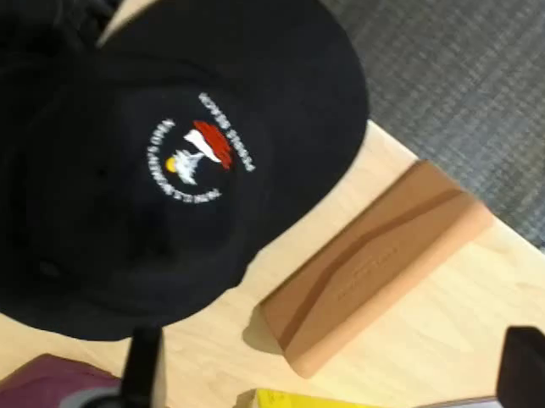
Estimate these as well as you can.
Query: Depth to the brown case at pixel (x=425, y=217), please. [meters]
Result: 0.405 meters.
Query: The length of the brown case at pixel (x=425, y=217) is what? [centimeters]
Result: 15.8 centimeters.
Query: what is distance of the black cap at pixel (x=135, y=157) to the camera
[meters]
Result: 0.343 meters.
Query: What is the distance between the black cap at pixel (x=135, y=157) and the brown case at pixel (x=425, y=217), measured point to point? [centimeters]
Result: 19.2 centimeters.
